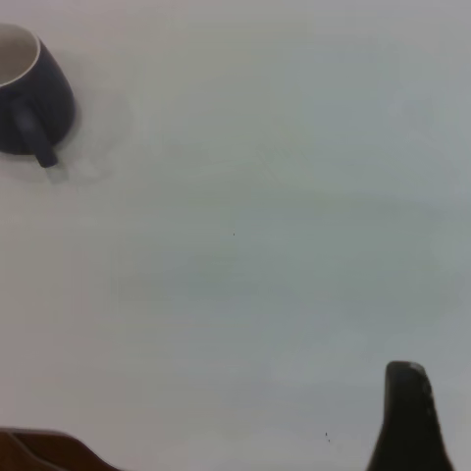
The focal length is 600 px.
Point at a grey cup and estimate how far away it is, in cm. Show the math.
Position in the image: (31, 93)
Edges: (37, 36), (37, 160)
Size in the image = 160 - 36 = 124 px
Physical size: about 10.6 cm
Distance from the camera = focal length * physical size / size in the image = 600 * 10.6 / 124 = 51.3 cm
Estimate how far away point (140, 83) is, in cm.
61.7
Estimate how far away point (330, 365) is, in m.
0.480
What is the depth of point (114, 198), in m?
0.551
